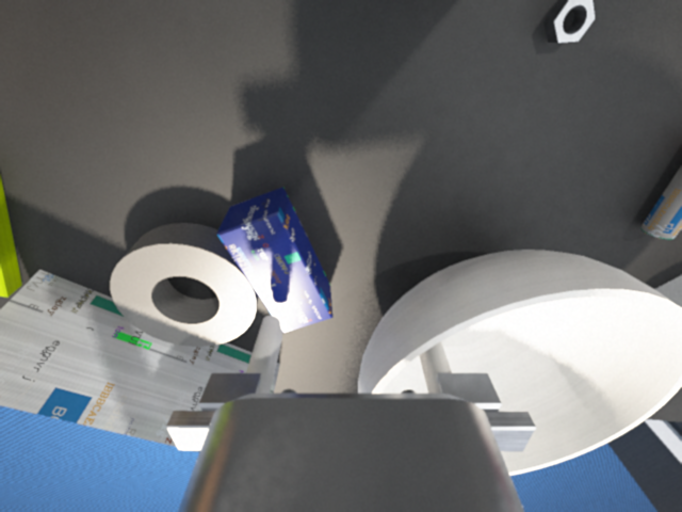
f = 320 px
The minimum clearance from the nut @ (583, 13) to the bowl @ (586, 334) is 0.078 metres.
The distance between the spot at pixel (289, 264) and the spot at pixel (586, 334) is 0.176 metres.
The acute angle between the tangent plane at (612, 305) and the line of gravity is 27°.
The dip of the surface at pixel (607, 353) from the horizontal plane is 65°.
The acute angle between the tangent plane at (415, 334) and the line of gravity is 1°.
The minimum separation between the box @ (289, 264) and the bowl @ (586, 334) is 0.021 metres.
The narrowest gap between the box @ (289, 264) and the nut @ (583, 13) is 0.119 metres.
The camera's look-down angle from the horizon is 55°.
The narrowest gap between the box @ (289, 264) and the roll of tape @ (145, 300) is 0.004 metres.
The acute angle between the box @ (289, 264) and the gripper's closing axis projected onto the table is 72°.
